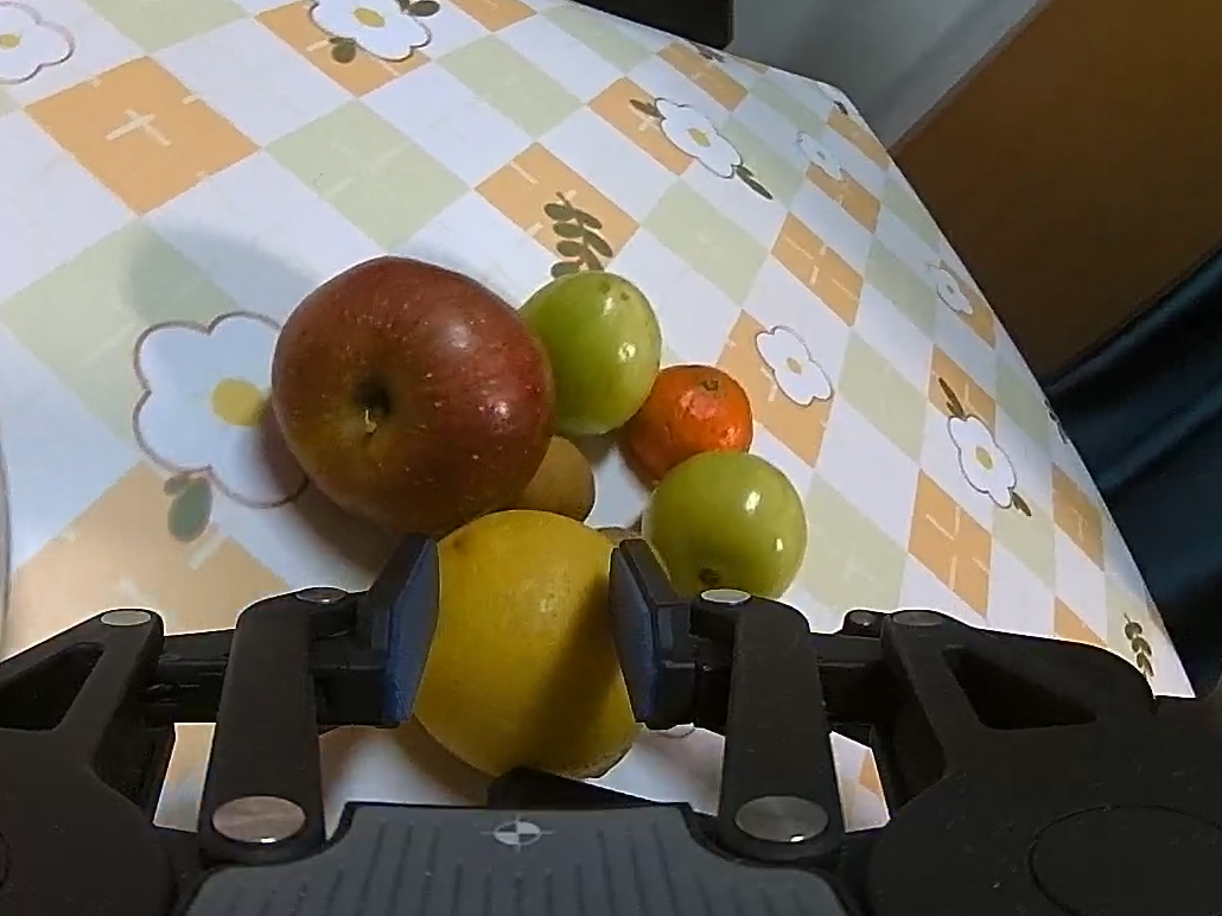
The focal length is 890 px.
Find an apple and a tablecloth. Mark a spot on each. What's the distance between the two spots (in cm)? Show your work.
Apple: at (414, 396), depth ≈ 17.9 cm
Tablecloth: at (159, 118), depth ≈ 25.4 cm
Difference in the image plane ≈ 12.2 cm
Depth difference = 25.4 − 17.9 = 7.5 cm
Total distance = √(difference in the image plane² + depth difference²) = √(12.2² + 7.5²) = 14.3 cm
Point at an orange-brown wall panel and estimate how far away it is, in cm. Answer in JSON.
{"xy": [1191, 23], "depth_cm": 62.9}
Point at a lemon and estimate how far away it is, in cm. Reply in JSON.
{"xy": [527, 640], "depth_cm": 15.3}
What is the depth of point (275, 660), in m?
0.09
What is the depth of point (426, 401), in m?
0.18
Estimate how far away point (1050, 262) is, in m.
0.82
